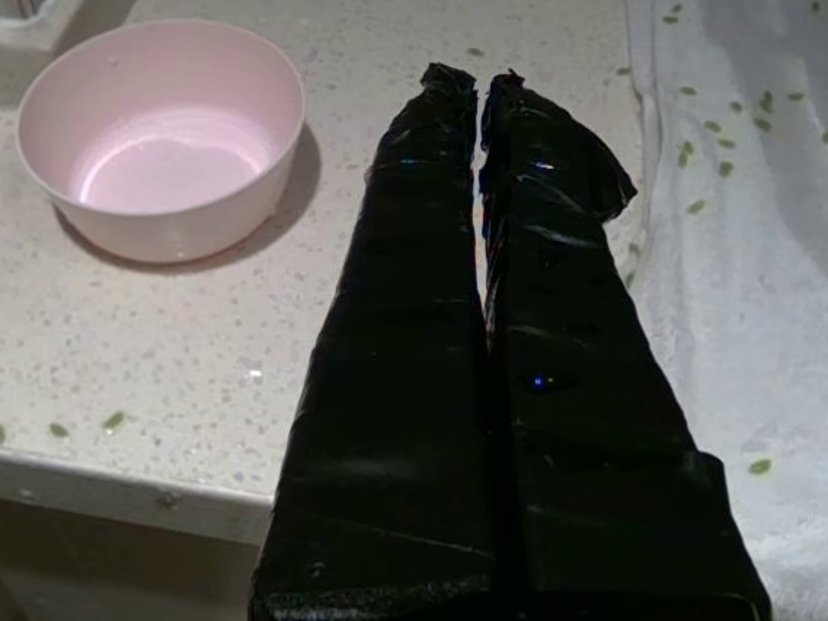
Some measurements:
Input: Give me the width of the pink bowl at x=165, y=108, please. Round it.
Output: My estimate is 11 centimeters.
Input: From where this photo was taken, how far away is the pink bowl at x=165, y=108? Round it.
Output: 44 centimeters from the camera.
